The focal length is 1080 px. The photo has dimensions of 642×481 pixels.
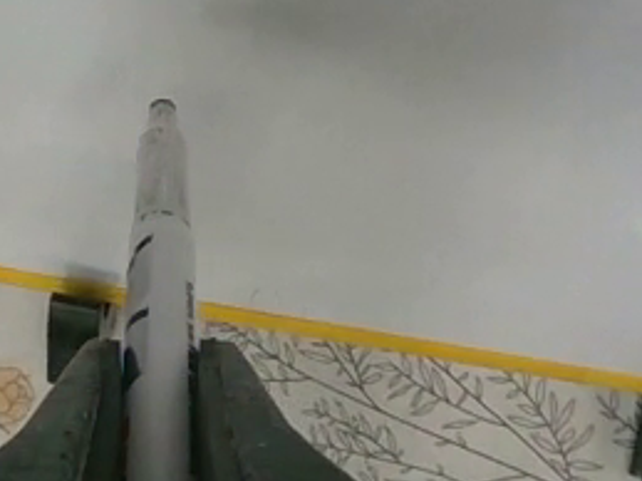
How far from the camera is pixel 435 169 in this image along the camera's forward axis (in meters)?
0.221

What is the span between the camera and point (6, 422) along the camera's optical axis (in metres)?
0.288

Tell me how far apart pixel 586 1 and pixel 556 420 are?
0.451 feet

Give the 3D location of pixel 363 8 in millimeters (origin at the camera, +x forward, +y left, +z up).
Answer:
(192, -7, 41)

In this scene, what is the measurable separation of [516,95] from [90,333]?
121 millimetres

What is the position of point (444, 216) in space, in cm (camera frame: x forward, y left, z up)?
(23.2, -2.5, 0.5)

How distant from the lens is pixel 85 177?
0.763 feet

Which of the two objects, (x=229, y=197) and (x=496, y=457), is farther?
(x=496, y=457)

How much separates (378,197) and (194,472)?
12.2 cm

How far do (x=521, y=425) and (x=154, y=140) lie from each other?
0.513ft

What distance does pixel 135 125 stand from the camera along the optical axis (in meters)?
0.220

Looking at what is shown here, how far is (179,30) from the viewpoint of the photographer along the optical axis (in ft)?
0.654

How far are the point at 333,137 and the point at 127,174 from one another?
4.7cm

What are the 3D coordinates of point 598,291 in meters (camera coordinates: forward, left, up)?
(0.246, -0.059, -0.011)

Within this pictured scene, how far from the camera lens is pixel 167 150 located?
172 millimetres

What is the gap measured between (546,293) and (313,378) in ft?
0.234

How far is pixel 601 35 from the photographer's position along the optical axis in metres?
0.193

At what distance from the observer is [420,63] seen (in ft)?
0.658

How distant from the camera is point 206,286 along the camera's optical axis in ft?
0.852
